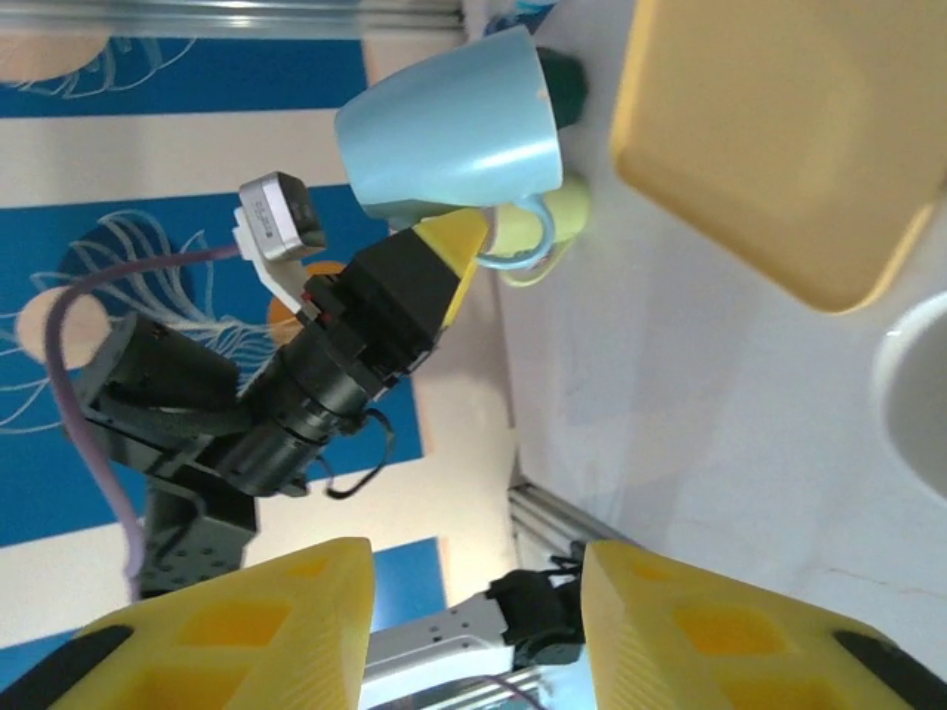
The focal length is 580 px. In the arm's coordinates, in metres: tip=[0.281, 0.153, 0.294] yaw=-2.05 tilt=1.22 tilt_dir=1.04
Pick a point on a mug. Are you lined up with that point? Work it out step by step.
Mug: at (452, 126)
Going straight down, the gripper lands: right of the image
Error right in the image ≈ -0.212 m
Error up in the image ≈ 0.058 m
Image right, in the arm's axes = (cos(yaw), sin(yaw)) = (cos(-2.05), sin(-2.05)) = (-0.461, -0.887)
Image up, in the arm's axes = (-sin(yaw), cos(yaw)) = (0.887, -0.461)
Move = error right × image right + error up × image up = -0.212 × (-0.461, -0.887) + 0.058 × (0.887, -0.461) = (0.149, 0.161) m
New position = tip + move = (0.281, 0.153) + (0.149, 0.161) = (0.430, 0.314) m
Distance to move = √(0.149² + 0.161²) = 0.219 m
Lined up (within 0.02 m)? 0.219 ≥ 0.02, so no
